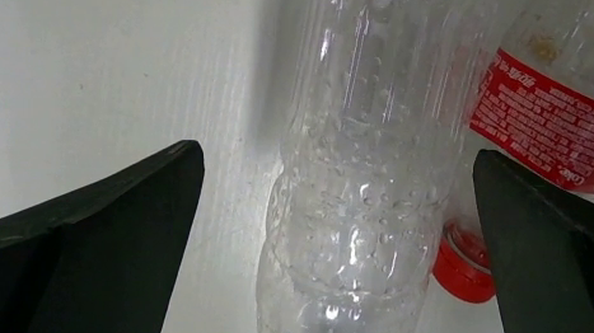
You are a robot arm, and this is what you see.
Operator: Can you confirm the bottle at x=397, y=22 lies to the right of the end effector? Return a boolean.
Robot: True
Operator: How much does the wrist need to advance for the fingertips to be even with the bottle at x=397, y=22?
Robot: The bottle at x=397, y=22: 7.2 cm.
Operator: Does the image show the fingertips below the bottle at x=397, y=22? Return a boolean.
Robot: True.
